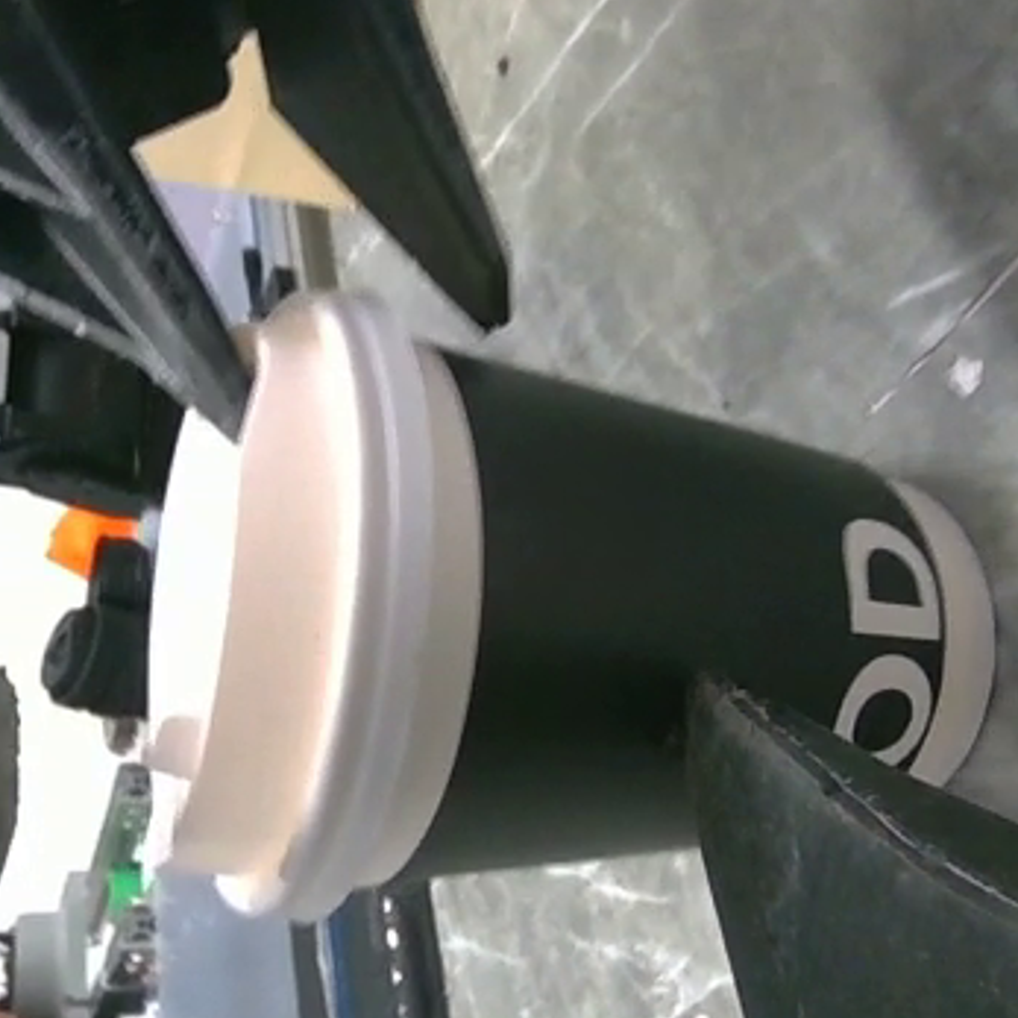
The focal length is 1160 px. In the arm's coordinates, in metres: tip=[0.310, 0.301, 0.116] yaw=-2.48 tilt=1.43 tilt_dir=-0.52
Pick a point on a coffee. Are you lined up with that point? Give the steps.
Coffee: pixel (608, 617)
Going straight down, the gripper lands at: (353, 693)
Error right in the image: about 0.019 m
Error up in the image: about 0.008 m
Image right, in the arm's axes = (cos(yaw), sin(yaw)) = (cos(-2.48), sin(-2.48)) = (-0.789, -0.614)
Image up, in the arm's axes = (-sin(yaw), cos(yaw)) = (0.614, -0.789)
Move = error right * image right + error up * image up = 0.019 * (-0.789, -0.614) + 0.008 * (0.614, -0.789) = (-0.010, -0.018) m
New position = tip + move = (0.310, 0.301) + (-0.010, -0.018) = (0.300, 0.283) m
Distance to move = sqrt((-0.010)^2 + (-0.018)^2) = 0.021 m
Lined up (within 0.02 m)? 0.021 >= 0.02, so no
